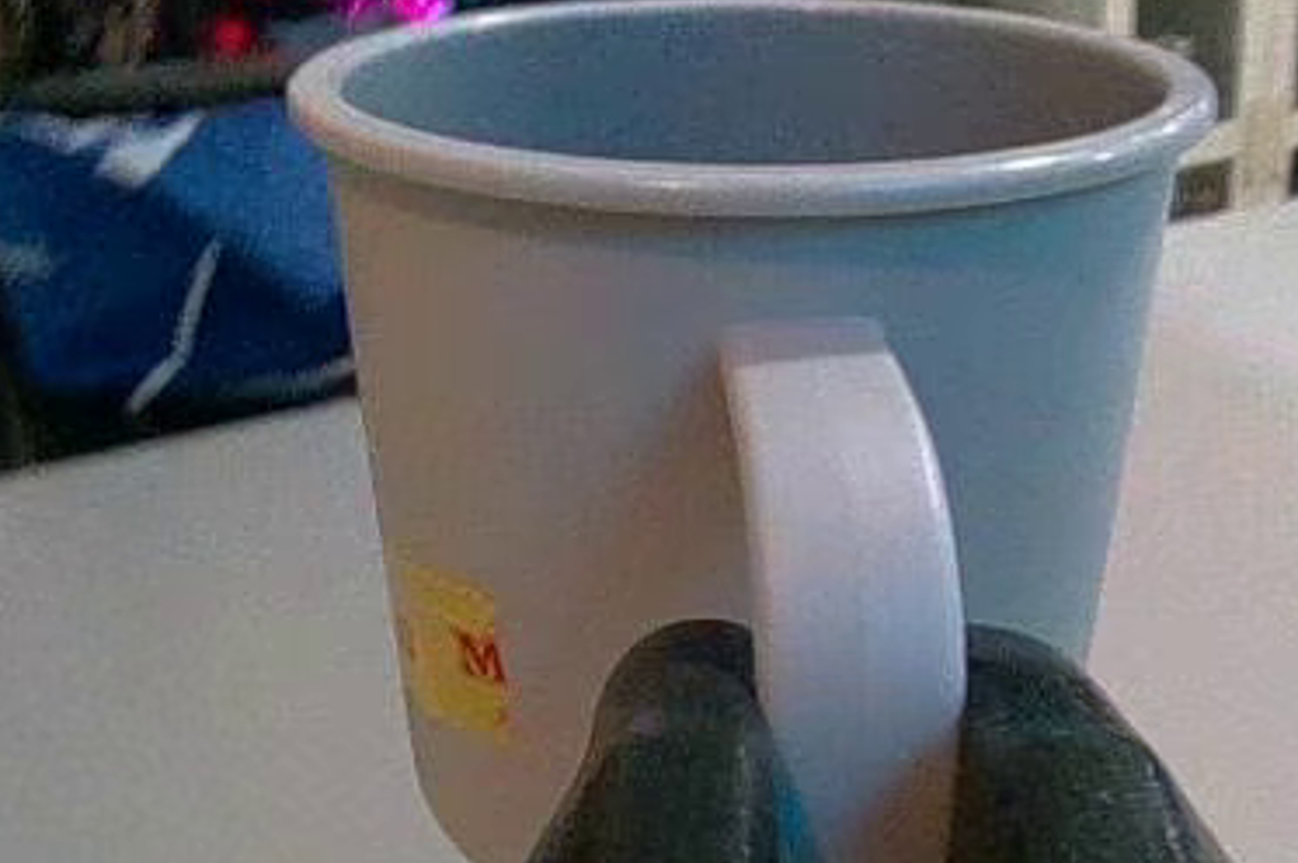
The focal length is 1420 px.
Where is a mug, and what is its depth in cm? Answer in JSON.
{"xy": [753, 294], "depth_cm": 10.4}
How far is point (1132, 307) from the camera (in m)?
0.13
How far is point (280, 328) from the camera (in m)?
0.69
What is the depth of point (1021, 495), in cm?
12.7
